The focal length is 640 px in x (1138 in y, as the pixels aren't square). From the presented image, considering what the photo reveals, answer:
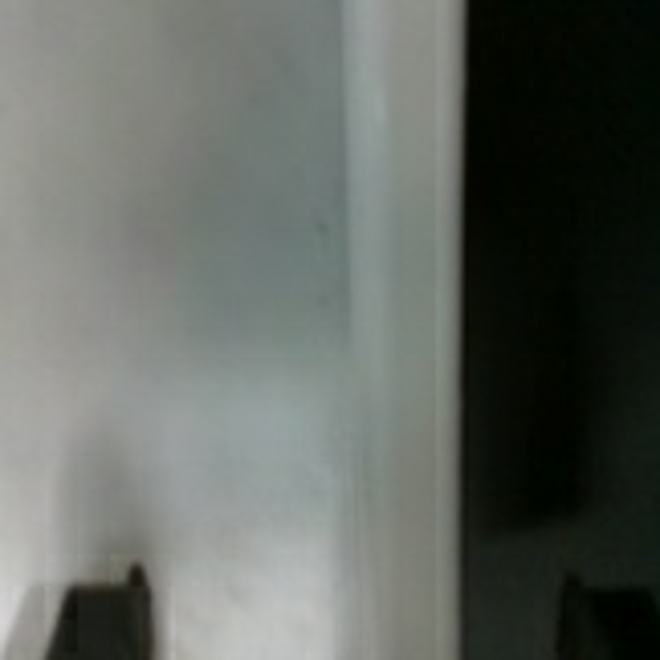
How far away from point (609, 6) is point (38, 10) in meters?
0.07

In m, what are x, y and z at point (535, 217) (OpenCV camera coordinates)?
(0.030, -0.009, 0.093)

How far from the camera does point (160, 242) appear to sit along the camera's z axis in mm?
88

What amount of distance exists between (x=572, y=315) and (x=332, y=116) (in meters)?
0.04

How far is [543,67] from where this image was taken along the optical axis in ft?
0.29

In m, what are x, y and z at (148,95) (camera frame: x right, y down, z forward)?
(-0.024, -0.017, 0.083)

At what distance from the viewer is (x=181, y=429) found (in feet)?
0.31

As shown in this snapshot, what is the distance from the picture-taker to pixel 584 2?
8.7cm

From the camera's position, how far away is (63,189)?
0.09 m

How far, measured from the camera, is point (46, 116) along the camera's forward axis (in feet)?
0.27

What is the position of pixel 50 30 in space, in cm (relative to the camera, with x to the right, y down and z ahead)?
(-3.5, -2.1, 8.0)

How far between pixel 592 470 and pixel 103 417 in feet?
0.24

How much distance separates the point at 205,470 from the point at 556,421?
2.11 inches

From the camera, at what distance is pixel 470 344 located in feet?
0.30

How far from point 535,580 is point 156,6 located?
76mm

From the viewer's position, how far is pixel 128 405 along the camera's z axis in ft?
0.30

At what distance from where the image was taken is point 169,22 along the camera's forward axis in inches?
3.22
